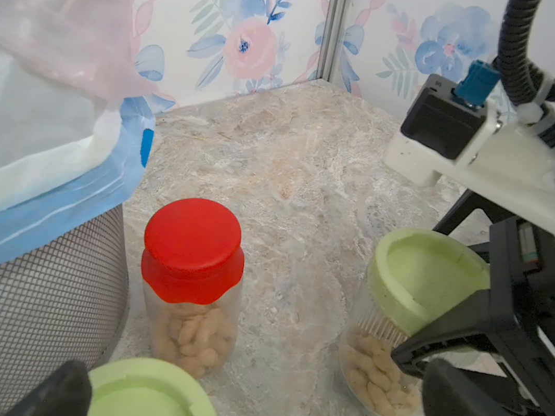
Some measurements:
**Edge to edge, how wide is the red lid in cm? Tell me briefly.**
6.2 centimeters or so.

